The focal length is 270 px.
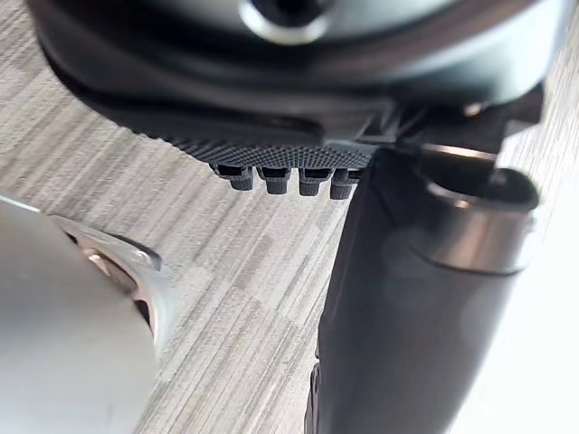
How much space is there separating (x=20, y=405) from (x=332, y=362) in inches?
7.87

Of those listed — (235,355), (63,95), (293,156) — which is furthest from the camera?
(235,355)

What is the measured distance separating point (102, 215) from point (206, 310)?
27.9 cm

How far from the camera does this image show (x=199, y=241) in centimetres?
58.8

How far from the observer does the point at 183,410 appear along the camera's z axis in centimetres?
59.3

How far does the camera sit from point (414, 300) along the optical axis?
0.05m

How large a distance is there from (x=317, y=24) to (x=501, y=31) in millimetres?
25

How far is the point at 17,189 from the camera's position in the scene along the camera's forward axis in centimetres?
44.5

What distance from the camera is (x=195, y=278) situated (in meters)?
0.59

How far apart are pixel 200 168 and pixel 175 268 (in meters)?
0.22

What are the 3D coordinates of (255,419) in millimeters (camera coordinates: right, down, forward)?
(-113, 466, 681)

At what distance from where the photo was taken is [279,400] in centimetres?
71.0

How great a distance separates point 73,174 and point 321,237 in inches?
21.41

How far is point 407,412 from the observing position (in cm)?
5.1

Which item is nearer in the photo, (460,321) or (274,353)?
(460,321)

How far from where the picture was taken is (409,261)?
46 mm

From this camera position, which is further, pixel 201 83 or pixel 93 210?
pixel 93 210

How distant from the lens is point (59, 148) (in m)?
0.47

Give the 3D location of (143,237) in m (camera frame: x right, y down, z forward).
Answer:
(-0.311, 0.008, 0.535)

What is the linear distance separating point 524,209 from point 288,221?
651mm

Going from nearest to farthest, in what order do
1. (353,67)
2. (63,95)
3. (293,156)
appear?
1. (353,67)
2. (293,156)
3. (63,95)

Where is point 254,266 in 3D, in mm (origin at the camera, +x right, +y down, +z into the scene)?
(-111, 80, 654)
